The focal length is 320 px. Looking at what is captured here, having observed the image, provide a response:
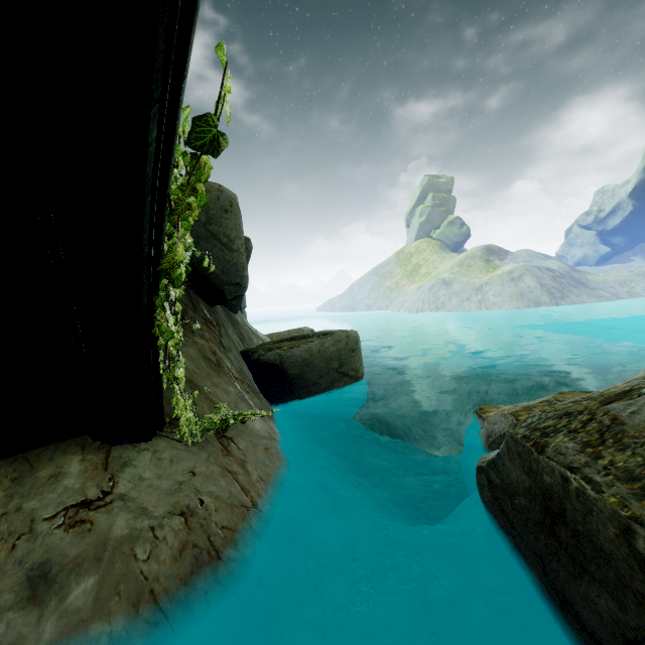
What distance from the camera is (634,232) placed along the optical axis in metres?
56.5

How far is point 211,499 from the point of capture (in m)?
3.67

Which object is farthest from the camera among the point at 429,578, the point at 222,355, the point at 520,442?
the point at 222,355

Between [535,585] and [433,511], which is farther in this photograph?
[433,511]

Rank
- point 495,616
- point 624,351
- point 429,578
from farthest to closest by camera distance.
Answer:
point 624,351
point 429,578
point 495,616

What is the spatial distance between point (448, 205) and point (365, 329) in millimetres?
33004

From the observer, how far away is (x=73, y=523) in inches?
120

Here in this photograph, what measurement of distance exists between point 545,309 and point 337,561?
34729mm

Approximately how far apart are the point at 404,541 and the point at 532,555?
1.52m

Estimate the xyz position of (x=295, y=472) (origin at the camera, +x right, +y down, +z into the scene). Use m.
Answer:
(-0.41, 2.32, 5.00)

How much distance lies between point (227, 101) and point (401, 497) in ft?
23.7

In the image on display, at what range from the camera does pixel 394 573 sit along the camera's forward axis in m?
3.41

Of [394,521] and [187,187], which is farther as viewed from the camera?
[394,521]

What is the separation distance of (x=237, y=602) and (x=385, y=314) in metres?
48.2

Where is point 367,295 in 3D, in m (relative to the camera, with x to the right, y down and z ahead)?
(8.34, -4.96, 59.94)

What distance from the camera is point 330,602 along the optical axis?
124 inches

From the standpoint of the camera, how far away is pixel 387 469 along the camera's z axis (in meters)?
8.11

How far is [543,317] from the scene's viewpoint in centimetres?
2995

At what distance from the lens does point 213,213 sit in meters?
7.14

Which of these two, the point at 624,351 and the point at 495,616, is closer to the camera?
the point at 495,616

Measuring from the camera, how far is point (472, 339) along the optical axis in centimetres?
2994

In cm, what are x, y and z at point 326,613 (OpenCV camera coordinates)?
(3, 274, 304)

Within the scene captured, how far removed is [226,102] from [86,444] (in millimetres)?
3970
